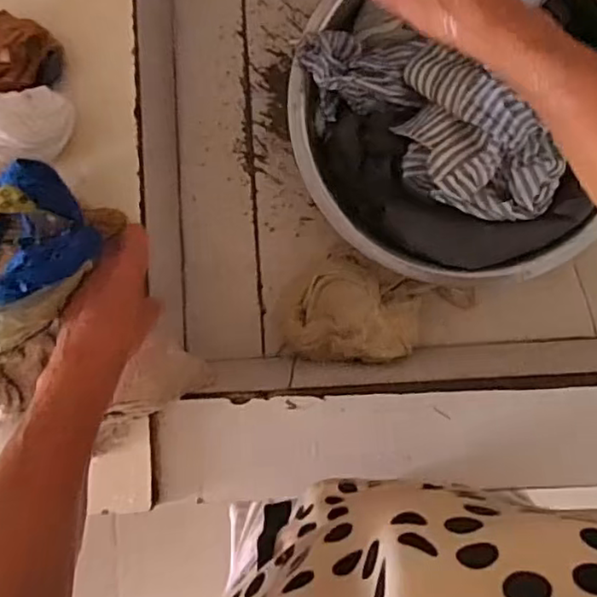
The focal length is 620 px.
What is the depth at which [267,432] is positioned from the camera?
0.595 meters

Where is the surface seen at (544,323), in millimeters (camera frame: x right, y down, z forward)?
(274, 25, 696)

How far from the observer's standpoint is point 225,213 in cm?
68.8

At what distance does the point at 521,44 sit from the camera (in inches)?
13.90

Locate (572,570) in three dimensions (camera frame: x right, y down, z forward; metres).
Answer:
(0.098, 0.096, 0.236)

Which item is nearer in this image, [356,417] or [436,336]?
[356,417]

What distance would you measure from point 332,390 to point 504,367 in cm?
19.3

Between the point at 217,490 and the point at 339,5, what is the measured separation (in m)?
0.471

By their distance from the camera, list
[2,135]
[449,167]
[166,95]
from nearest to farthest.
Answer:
[2,135] → [449,167] → [166,95]

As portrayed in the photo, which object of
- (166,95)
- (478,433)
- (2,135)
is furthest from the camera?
(166,95)

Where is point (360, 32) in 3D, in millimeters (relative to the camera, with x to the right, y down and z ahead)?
(63, -268, 593)

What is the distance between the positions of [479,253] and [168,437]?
13.48 inches

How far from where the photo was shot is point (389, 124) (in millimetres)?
592

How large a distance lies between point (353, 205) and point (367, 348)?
0.143 m

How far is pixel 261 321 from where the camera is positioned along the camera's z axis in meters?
0.709

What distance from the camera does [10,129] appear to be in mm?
478

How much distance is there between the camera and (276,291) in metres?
0.705

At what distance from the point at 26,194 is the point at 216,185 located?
0.253 meters

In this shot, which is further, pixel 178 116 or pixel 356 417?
pixel 178 116

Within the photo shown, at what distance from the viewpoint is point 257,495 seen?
600 millimetres

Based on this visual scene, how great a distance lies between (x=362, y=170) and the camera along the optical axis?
0.615 metres

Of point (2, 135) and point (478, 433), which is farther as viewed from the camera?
point (478, 433)

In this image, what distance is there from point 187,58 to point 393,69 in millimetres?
236
